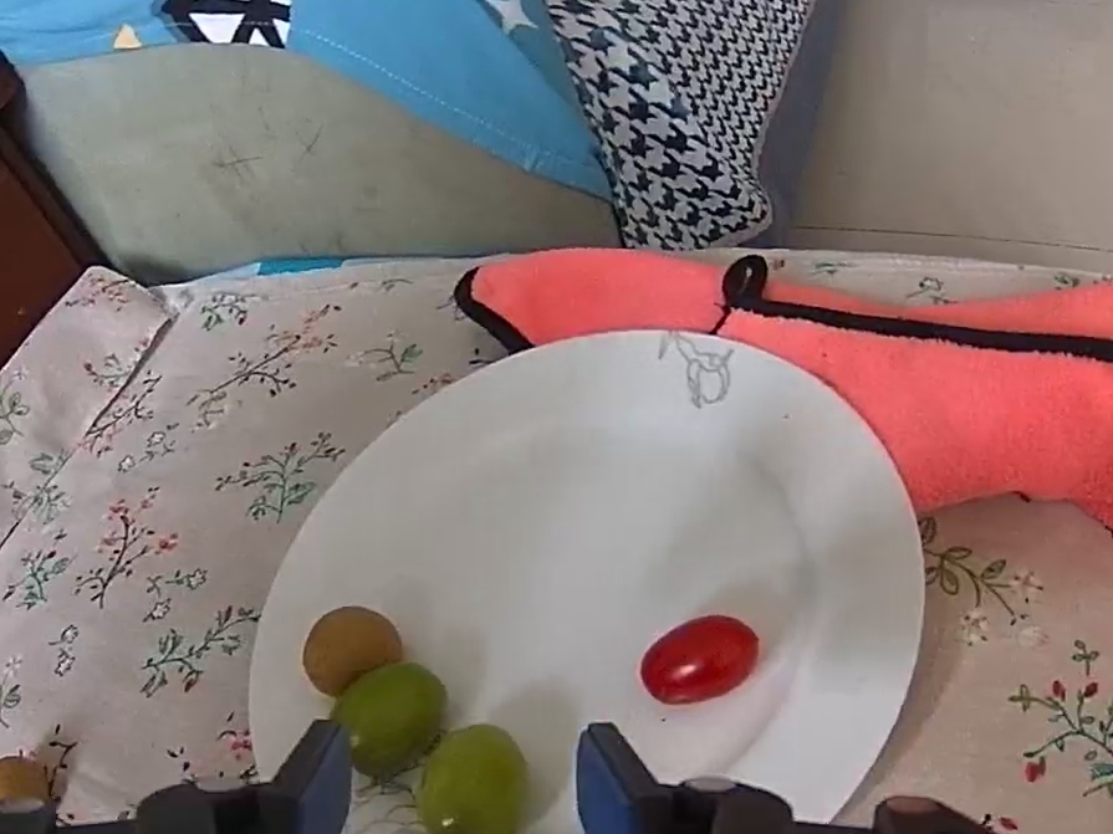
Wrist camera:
To get the red cherry tomato seen at x=700, y=658 sliding away from the green fruit seen at x=471, y=781, which side of it do I hit, left or right, camera view?
left

Which edge should a side-to-side scan start from, right or left, if the green fruit seen at x=471, y=781 is meant to come ahead of the red cherry tomato seen at x=700, y=658?
left

Does the left side of the frame lie nearer to the coral towel seen at x=1060, y=394 than the right side does?
no

If this photo were rotated 180 degrees, would the coral towel seen at x=1060, y=394 end up left of centre?
yes

